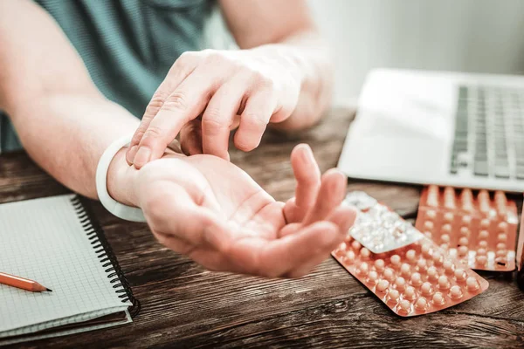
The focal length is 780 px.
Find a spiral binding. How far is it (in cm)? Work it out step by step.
Pixel: (105, 253)
Endpoints: (75, 195), (136, 314)
Apparent size = √((136 − 75)² + (314 − 195)²) = 134 px
Real size ≈ 8.9 cm
Depth = focal length × real size ÷ apparent size = 780 × 8.9 ÷ 134 = 51.8 cm
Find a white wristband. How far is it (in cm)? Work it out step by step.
Pixel: (103, 184)
Endpoints: (107, 147), (121, 218)
Apparent size = √((121 − 107)² + (218 − 147)²) = 72 px
Real size ≈ 5.1 cm
Depth = focal length × real size ÷ apparent size = 780 × 5.1 ÷ 72 = 55.2 cm
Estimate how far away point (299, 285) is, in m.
0.50
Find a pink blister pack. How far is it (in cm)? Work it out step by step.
Pixel: (409, 273)
Endpoints: (337, 249), (477, 294)
Apparent size = √((477 − 337)² + (294 − 249)²) = 147 px
Real size ≈ 9.3 cm
Depth = focal length × real size ÷ apparent size = 780 × 9.3 ÷ 147 = 49.3 cm
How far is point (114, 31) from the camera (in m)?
0.79
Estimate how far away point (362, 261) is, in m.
0.52
